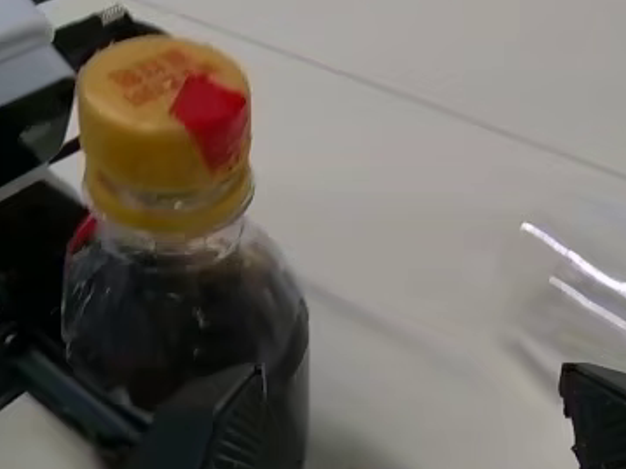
Is the yellow cap at 164,103 over 10 mm wide?
yes
Direction in the image for moving the yellow cap at 164,103 to the bottle? Answer up or down.
down
Does the yellow cap at 164,103 need to be pushed right or left to be horizontally centred in the photo?
right
